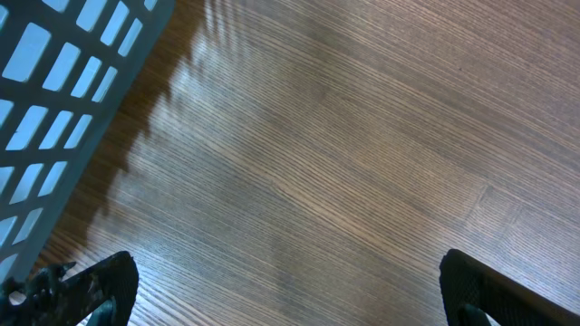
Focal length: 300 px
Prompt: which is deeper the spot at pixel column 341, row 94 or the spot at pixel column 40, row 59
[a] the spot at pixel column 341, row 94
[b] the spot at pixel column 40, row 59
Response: [a] the spot at pixel column 341, row 94

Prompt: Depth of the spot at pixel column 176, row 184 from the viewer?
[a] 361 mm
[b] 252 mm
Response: [b] 252 mm

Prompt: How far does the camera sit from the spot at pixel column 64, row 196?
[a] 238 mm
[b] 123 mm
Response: [a] 238 mm

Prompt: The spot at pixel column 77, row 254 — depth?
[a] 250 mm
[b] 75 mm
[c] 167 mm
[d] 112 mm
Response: [a] 250 mm

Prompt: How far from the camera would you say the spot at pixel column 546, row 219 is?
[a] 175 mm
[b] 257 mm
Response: [b] 257 mm

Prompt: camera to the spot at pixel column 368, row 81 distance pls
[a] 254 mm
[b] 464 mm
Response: [a] 254 mm

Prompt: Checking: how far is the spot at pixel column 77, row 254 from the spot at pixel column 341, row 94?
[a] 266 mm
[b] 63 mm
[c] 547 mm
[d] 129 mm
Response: [a] 266 mm

